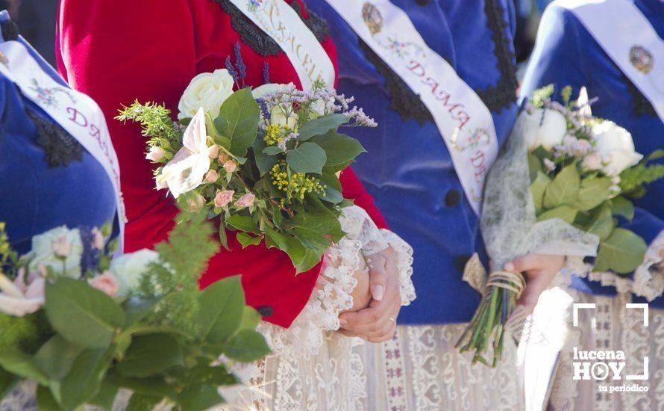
length the lace cuff located at (x=339, y=285) please
In m, please.
The object referred to as the lace cuff located at (x=339, y=285) is roughly 0.22 m long.
What's the z-distance of the lace cuff located at (x=339, y=285) from the camera, in m?
By my estimate, the lace cuff located at (x=339, y=285) is 1.82 m from the camera.
quick check: the white tulle wrapping located at (x=520, y=212) or the bouquet of flowers located at (x=257, y=158) closer to cam?
Of the white tulle wrapping located at (x=520, y=212) and the bouquet of flowers located at (x=257, y=158), the shallower in depth is the bouquet of flowers.
